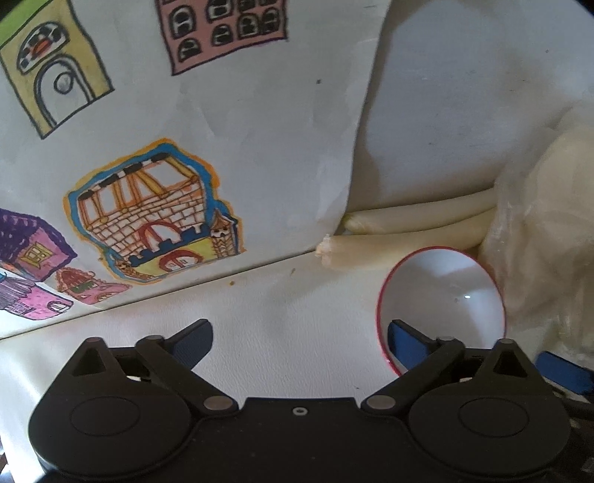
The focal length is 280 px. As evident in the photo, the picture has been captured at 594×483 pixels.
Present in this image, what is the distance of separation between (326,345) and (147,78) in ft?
0.56

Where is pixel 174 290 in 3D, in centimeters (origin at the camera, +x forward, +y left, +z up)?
(18.5, 9.0, -2.5)

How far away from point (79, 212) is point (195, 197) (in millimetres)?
57

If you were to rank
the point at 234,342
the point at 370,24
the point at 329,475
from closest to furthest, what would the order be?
the point at 329,475, the point at 370,24, the point at 234,342

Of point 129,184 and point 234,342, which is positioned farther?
point 234,342

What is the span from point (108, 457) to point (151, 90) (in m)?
0.10

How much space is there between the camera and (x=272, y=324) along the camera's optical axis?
0.18m

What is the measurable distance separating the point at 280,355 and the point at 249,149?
4.98 inches

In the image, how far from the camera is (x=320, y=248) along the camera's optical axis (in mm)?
180

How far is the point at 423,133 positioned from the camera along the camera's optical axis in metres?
0.12

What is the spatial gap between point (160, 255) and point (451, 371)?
0.15 metres

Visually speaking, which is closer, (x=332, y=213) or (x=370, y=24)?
(x=370, y=24)

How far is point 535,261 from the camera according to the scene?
113 mm

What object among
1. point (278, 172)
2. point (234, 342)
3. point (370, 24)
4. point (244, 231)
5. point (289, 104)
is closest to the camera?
point (370, 24)

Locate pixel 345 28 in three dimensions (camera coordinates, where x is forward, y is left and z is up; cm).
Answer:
(6.5, -1.4, 7.1)

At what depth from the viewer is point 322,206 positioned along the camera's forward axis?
15.2 centimetres

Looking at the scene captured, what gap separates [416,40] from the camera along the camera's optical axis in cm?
7.2

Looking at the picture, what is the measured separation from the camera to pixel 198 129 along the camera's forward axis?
0.09 meters

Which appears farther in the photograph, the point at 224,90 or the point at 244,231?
the point at 244,231

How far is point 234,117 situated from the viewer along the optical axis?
0.289 ft

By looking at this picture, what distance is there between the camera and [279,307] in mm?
183

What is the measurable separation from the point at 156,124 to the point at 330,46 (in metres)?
0.06

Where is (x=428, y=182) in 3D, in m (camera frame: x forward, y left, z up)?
(0.166, -0.086, 0.048)
